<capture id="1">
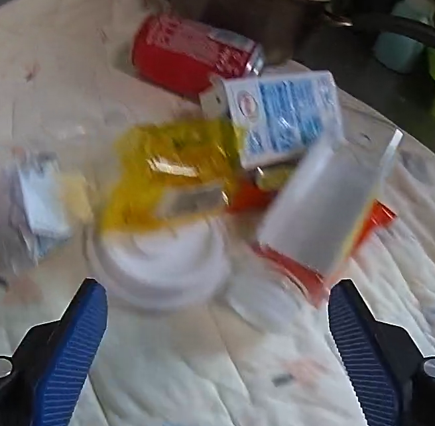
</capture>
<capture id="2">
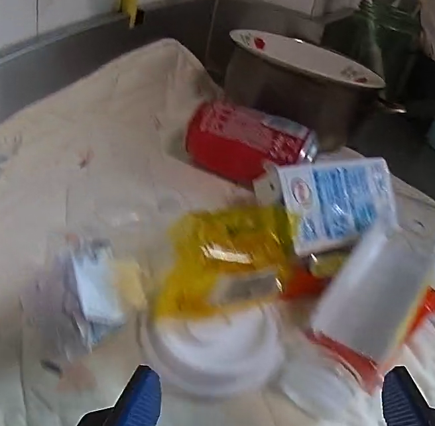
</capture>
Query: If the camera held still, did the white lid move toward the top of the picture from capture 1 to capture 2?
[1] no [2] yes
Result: [1] no
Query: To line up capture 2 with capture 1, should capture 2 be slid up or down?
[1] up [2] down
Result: [1] up
